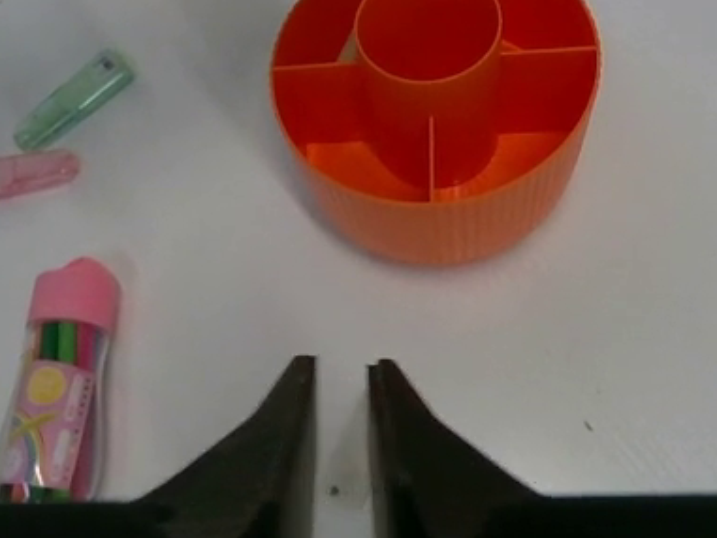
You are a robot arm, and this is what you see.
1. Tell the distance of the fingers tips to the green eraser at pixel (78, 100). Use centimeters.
around 37.7 cm
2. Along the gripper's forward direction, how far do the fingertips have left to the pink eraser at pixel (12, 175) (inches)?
around 10.1 in
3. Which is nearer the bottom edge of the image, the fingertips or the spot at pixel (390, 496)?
the spot at pixel (390, 496)
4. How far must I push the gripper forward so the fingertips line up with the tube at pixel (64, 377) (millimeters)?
around 119 mm
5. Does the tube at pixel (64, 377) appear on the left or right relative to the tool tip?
left
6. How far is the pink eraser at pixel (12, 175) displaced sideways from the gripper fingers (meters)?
0.202 m left
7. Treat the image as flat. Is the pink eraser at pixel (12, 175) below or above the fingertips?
above
